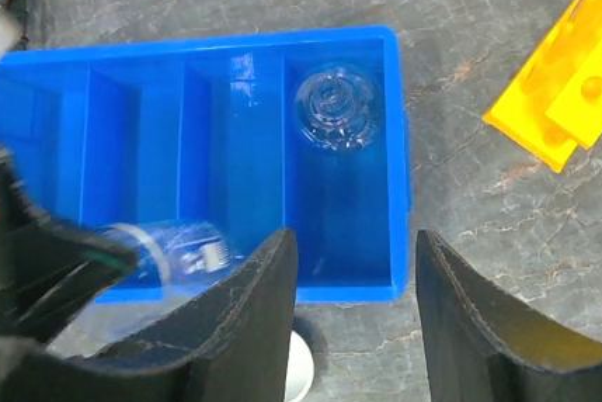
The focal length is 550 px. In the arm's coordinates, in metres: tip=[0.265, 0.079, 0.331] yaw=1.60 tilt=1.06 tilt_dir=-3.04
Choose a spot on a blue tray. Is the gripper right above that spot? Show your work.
Blue tray: at (155, 131)
Where the gripper would land: (408, 260)
Gap right in the picture ≈ -0.226 m
Gap up in the picture ≈ 0.116 m
Picture right, in the arm's axes = (cos(yaw), sin(yaw)) = (cos(1.60), sin(1.60)) = (-0.029, 1.000)
Picture up, in the arm's axes = (-sin(yaw), cos(yaw)) = (-1.000, -0.029)
Move = gap right * picture right + gap up * picture up = -0.226 * (-0.029, 1.000) + 0.116 * (-1.000, -0.029) = (-0.109, -0.229) m
New position = tip + move = (0.265, 0.079) + (-0.109, -0.229) = (0.156, -0.150) m
Length of the move = sqrt((-0.109)^2 + (-0.229)^2) = 0.254 m
Lined up (within 0.02 m)? 0.254 >= 0.02, so no
